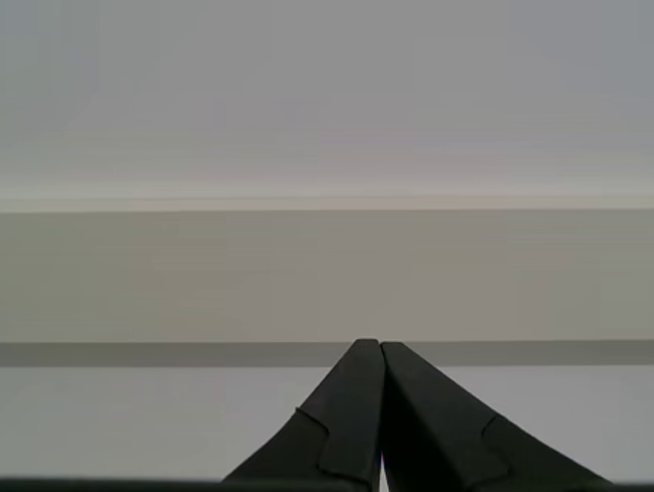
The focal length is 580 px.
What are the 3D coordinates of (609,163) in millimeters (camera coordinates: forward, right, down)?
(371, 181, -53)

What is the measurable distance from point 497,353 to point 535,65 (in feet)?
0.62

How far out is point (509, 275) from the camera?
1.261 feet

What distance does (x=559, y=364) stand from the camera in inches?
15.58

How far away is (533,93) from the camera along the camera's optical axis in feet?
1.18

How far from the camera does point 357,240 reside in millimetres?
382

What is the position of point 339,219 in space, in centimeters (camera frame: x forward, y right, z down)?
(37.8, 0.8, -1.7)

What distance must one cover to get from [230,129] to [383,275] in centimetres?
13.8

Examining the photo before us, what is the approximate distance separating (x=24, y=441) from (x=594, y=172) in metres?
0.45

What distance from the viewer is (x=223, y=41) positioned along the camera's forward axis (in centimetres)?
35.5

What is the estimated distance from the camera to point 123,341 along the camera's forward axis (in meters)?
0.41

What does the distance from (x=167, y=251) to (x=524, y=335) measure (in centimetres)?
24.9

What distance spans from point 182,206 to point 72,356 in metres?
0.14

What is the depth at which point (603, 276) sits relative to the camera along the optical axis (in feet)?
1.25

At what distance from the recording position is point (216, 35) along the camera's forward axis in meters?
0.35

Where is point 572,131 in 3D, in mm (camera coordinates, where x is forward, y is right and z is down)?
(366, 155, -72)

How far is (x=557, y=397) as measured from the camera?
397mm

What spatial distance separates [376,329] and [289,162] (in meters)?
0.13
